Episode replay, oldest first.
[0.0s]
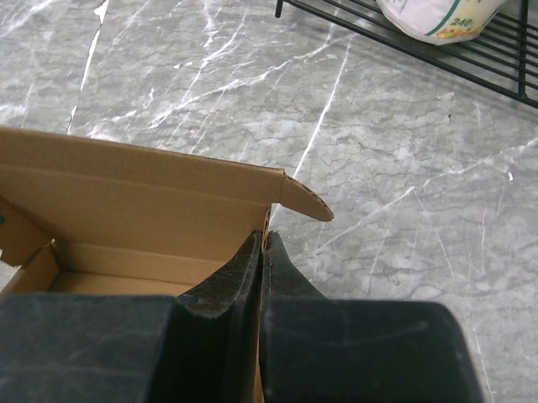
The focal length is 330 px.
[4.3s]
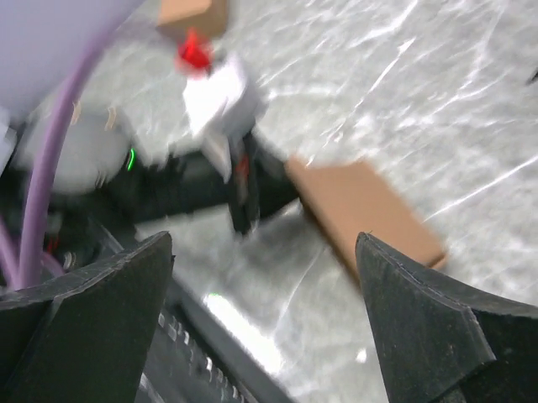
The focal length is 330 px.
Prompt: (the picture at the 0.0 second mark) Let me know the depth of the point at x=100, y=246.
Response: ~18.3 centimeters.

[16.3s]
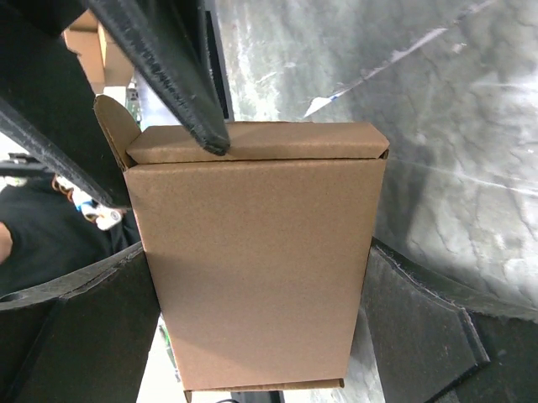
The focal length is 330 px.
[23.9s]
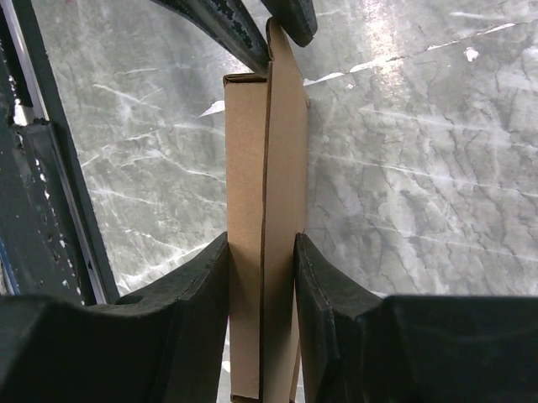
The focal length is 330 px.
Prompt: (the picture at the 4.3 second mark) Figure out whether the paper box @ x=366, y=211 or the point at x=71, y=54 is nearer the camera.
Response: The paper box @ x=366, y=211.

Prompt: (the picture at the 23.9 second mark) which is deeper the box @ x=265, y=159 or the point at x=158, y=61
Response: The point at x=158, y=61.

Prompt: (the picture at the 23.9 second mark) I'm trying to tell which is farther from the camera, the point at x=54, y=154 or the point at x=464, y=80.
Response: The point at x=54, y=154.

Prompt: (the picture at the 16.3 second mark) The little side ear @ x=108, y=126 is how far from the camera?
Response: ~9.6 centimeters.

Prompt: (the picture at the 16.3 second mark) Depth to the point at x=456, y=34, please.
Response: ~10.5 centimeters.

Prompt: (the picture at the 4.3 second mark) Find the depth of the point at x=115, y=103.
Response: ~54.2 centimeters.

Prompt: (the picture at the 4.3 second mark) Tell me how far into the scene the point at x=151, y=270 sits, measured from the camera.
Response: ~12.4 centimeters.

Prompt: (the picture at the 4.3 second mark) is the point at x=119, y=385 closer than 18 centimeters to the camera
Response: Yes.

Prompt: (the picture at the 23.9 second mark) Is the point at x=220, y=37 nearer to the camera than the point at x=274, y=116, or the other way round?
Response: The point at x=220, y=37.

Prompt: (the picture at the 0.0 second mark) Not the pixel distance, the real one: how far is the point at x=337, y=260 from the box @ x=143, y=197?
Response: ~13.3 centimeters.

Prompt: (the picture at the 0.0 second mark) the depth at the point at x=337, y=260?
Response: ~21.9 centimeters.

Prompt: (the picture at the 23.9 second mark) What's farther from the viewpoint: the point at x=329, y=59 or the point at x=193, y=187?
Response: The point at x=193, y=187.

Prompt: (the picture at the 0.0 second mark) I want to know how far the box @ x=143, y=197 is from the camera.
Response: ~13.6 centimeters.

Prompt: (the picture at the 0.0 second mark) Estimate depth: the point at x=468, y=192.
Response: ~24.8 centimeters.

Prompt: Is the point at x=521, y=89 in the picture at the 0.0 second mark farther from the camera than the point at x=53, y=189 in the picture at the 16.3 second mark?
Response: No.

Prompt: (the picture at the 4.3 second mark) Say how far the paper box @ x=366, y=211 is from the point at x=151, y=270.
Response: ~21.2 centimeters.

